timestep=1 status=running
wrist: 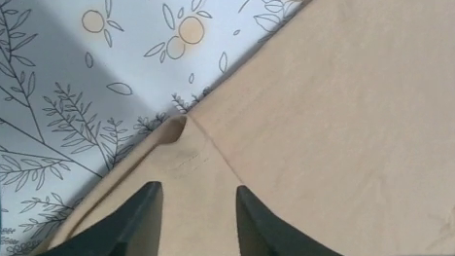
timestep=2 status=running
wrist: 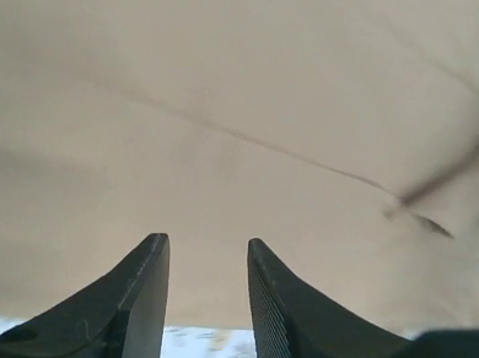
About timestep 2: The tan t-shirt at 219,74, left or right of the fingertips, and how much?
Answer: right: 0.6 cm
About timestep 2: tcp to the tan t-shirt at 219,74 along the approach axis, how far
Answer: ~12.3 cm
